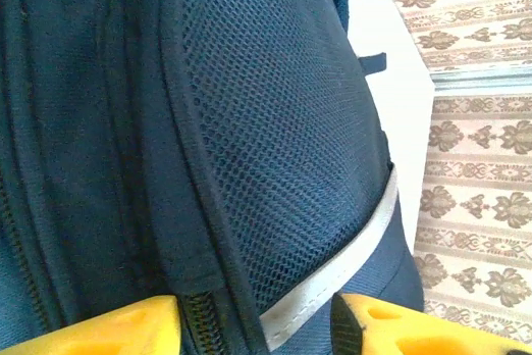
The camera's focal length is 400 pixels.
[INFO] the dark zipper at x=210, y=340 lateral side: left
